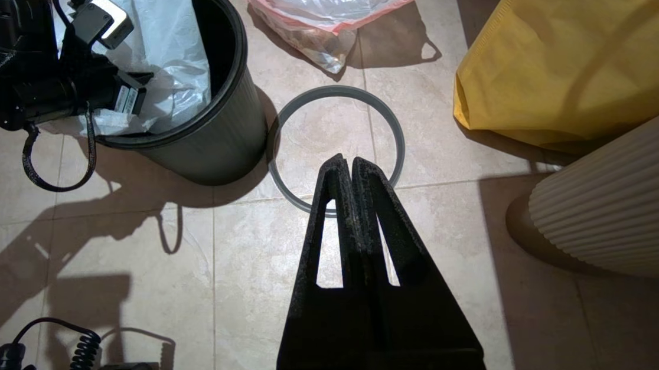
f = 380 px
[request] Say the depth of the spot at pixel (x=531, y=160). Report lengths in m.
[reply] Depth: 0.703 m.
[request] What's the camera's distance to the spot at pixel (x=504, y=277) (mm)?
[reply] 653 mm from the camera.
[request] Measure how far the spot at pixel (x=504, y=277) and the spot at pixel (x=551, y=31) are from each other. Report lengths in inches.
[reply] Around 15.2 in, point to point.
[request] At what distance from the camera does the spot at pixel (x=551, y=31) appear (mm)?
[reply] I'd estimate 491 mm.
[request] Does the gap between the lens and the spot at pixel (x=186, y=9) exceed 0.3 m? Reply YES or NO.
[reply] YES
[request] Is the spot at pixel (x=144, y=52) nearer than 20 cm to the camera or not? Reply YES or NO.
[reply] NO
